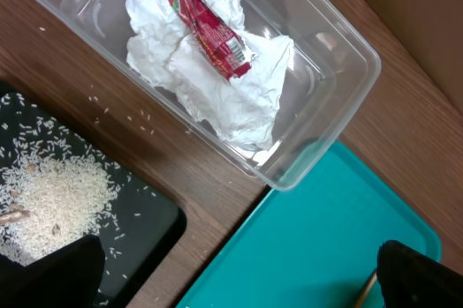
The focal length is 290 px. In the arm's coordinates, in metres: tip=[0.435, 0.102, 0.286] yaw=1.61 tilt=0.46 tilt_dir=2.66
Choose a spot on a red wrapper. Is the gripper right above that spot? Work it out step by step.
Red wrapper: at (228, 52)
Going straight down, the gripper lands at: (188, 160)
Error right in the picture ~ 0.044 m
Error up in the picture ~ 0.133 m
Picture right, in the arm's axes = (cos(yaw), sin(yaw)) = (cos(1.61), sin(1.61)) = (-0.039, 0.999)
Picture up, in the arm's axes = (-sin(yaw), cos(yaw)) = (-0.999, -0.039)
Move = error right * picture right + error up * picture up = 0.044 * (-0.039, 0.999) + 0.133 * (-0.999, -0.039) = (-0.135, 0.039) m
Goal = tip + move = (0.435, 0.102) + (-0.135, 0.039) = (0.300, 0.141) m
Distance to move = sqrt((-0.135)**2 + 0.039**2) = 0.141 m
Lined up (within 0.02 m)? 0.141 >= 0.02, so no
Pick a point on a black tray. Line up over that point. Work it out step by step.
Black tray: at (154, 229)
Going straight down, the gripper lands at: (188, 160)
Error right in the picture ~ -0.046 m
Error up in the picture ~ -0.090 m
Picture right, in the arm's axes = (cos(yaw), sin(yaw)) = (cos(1.61), sin(1.61)) = (-0.039, 0.999)
Picture up, in the arm's axes = (-sin(yaw), cos(yaw)) = (-0.999, -0.039)
Move = error right * picture right + error up * picture up = -0.046 * (-0.039, 0.999) + (-0.090) * (-0.999, -0.039) = (0.092, -0.042) m
Goal = tip + move = (0.435, 0.102) + (0.092, -0.042) = (0.527, 0.060) m
Distance to move = sqrt(0.092**2 + (-0.042)**2) = 0.101 m
Lined up to begin with (within 0.02 m)? 0.101 >= 0.02, so no
